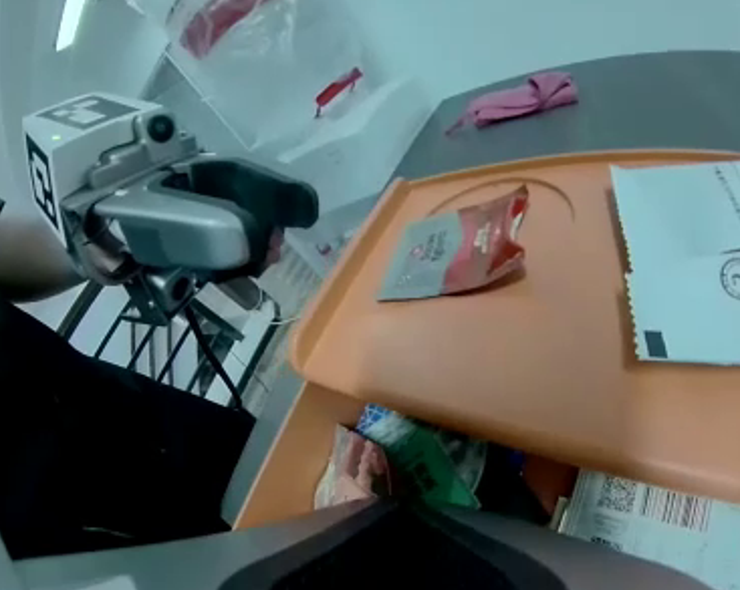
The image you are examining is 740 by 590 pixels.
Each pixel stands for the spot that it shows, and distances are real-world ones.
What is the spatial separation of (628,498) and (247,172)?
0.798ft

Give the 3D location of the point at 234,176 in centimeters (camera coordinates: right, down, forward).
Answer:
(-8.3, -7.5, 18.4)

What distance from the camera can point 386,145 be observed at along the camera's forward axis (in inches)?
17.96

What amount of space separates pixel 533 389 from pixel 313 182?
492mm

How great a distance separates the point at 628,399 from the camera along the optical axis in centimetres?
5.8

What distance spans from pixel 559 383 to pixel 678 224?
6.3cm

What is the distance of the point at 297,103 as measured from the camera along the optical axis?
1.532 feet

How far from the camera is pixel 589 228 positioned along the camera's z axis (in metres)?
0.10

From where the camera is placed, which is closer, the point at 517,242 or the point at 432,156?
the point at 517,242

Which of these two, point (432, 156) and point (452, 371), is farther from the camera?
point (432, 156)

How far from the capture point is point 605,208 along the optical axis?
0.329 ft

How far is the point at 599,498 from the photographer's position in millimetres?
78

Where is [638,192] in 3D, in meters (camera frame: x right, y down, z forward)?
(0.090, -0.040, 0.083)

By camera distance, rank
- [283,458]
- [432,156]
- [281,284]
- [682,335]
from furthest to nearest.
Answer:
[281,284] → [432,156] → [283,458] → [682,335]

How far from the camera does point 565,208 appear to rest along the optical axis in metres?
0.11

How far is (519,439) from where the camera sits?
0.232 feet

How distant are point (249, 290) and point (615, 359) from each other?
2317 mm

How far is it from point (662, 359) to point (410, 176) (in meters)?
0.41

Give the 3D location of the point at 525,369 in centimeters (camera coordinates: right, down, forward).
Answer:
(4.6, 2.1, 8.1)

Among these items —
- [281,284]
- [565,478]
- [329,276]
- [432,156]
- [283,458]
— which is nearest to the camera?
[565,478]

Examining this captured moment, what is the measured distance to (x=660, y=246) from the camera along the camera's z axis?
6.8 centimetres

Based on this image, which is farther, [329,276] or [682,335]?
[329,276]

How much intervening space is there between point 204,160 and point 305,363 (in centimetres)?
15.2
